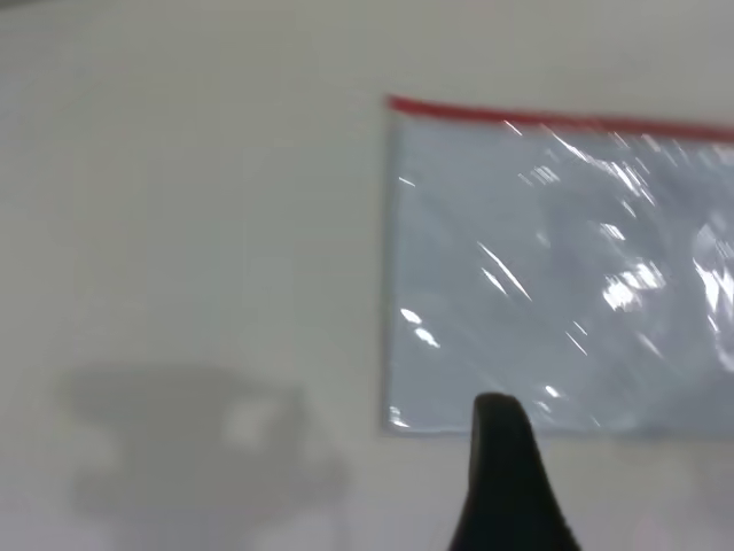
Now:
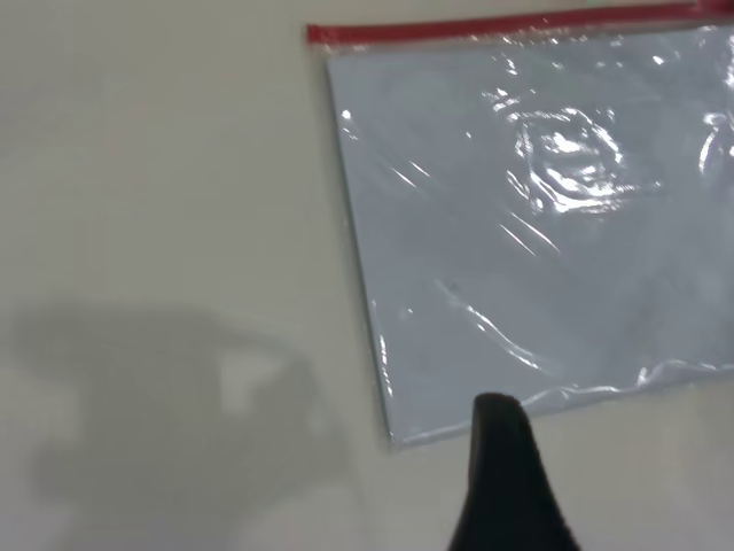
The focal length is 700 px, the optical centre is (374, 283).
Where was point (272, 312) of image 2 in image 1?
[312, 308]
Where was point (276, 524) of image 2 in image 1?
[283, 481]
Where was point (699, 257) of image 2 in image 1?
[689, 335]
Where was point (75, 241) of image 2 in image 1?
[172, 223]
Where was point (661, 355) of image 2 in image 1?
[642, 413]
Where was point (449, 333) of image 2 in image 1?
[456, 355]
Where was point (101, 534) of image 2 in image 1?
[143, 456]
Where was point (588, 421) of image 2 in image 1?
[567, 457]
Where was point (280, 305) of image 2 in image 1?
[320, 304]
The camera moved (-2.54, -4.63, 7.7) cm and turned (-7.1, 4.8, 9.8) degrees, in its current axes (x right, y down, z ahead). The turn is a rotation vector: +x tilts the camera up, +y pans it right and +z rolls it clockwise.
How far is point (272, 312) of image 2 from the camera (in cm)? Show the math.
In image 1: (312, 308)
Lens distortion: small
With the camera's turn undone = (312, 308) rotated by (7.1, -4.8, -9.8) degrees = (250, 237)
Parallax in y = 237 - 312 = -75 px
Pixels from centre = 237 - 283 = -46 px
Depth = (focal length · move down - pixels from centre · move ahead) / parallax = (700 · (-4.63) - (-46) · 7.7) / (-75) = (-3241 - (-354.2)) / (-75) = -2886.8 / (-75) = 38.5 cm
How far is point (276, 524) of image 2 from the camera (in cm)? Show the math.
In image 1: (283, 481)
Lens distortion: small
With the camera's turn undone = (283, 481) rotated by (7.1, -4.8, -9.8) degrees = (254, 409)
Parallax in y = 409 - 524 = -115 px
Pixels from centre = 409 - 283 = 126 px
Depth = (focal length · move down - pixels from centre · move ahead) / parallax = (700 · (-4.63) - 126 · 7.7) / (-115) = (-3241 - 970.2) / (-115) = -4211.2 / (-115) = 36.6 cm
